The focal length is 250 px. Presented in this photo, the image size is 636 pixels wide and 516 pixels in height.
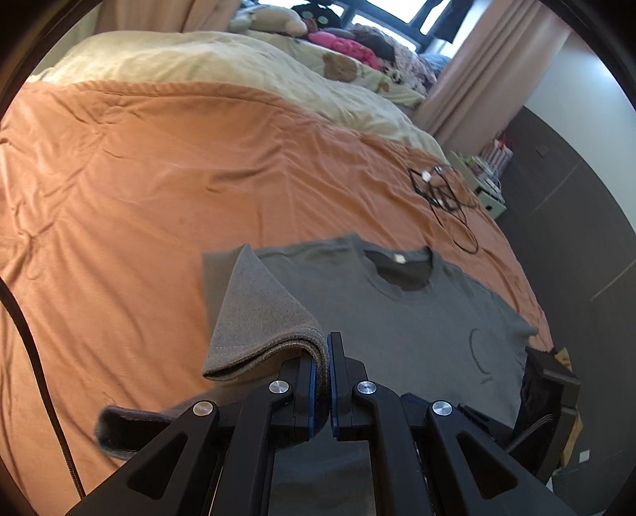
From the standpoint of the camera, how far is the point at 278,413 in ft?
0.225

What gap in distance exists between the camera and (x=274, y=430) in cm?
6.4

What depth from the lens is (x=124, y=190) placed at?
0.817 ft

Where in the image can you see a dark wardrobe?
(576,237)

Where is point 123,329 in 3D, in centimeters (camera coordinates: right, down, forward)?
(-18.8, 5.2, 17.6)

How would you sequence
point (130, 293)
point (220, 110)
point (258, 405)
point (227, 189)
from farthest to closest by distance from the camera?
point (220, 110) → point (227, 189) → point (130, 293) → point (258, 405)

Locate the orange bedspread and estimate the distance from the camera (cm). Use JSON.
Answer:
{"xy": [138, 198], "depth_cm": 25.4}

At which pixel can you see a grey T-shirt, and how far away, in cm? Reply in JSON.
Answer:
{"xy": [417, 317], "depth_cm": 32.3}

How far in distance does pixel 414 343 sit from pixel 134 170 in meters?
0.482

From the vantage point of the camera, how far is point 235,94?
15.03 inches

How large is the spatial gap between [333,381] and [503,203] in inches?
69.81

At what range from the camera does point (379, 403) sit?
68 mm

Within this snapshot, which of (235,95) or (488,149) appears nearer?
(235,95)

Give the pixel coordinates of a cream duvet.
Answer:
(198,59)

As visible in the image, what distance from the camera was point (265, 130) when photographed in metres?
0.418

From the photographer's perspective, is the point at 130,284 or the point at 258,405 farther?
the point at 130,284

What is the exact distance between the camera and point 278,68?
1.612 feet

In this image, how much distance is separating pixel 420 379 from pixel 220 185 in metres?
0.375

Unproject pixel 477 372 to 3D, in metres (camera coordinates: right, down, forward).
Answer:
(0.249, 0.154, 0.306)

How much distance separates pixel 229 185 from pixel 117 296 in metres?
0.218

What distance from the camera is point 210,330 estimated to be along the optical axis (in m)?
0.217
